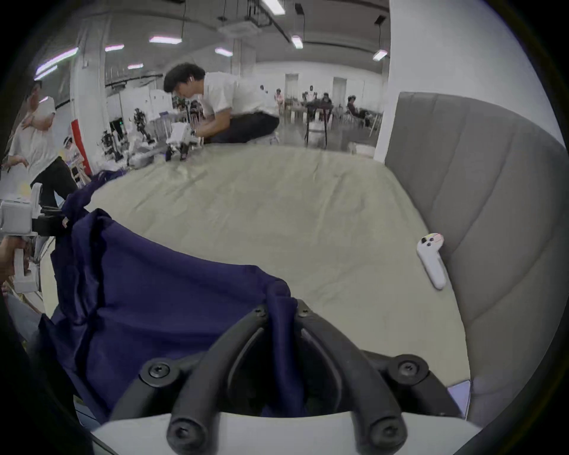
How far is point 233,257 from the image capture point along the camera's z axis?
0.945 ft

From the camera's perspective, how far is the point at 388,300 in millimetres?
225

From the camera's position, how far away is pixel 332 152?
75.0 centimetres

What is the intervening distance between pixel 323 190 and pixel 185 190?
41.9 centimetres

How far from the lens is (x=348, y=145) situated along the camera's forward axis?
2.75 m

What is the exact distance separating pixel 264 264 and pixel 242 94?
1.04 m

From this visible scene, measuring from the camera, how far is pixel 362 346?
0.580ft

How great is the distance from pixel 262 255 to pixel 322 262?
0.348 ft

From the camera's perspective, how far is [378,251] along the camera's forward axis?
30.3cm

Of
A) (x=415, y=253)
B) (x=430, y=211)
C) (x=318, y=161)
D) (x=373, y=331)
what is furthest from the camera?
(x=318, y=161)

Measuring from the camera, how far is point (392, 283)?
249mm

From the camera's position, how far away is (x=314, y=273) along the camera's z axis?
0.27m

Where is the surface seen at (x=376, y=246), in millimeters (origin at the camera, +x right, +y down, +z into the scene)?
(188, 39, 311)

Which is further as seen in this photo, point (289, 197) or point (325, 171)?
point (325, 171)

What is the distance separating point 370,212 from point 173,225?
0.49 meters

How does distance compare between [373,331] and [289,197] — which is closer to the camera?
[373,331]

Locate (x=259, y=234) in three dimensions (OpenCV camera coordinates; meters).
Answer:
(-0.050, 0.012, 0.333)

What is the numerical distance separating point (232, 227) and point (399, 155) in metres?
0.69

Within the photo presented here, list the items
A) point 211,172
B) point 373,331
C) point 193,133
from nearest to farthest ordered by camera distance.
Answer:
point 373,331 < point 211,172 < point 193,133

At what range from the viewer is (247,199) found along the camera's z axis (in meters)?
0.42

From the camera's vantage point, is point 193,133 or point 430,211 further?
point 193,133

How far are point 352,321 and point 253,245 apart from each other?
0.704ft

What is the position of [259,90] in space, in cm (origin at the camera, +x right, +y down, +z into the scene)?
(-16.3, -88.5, 84.3)
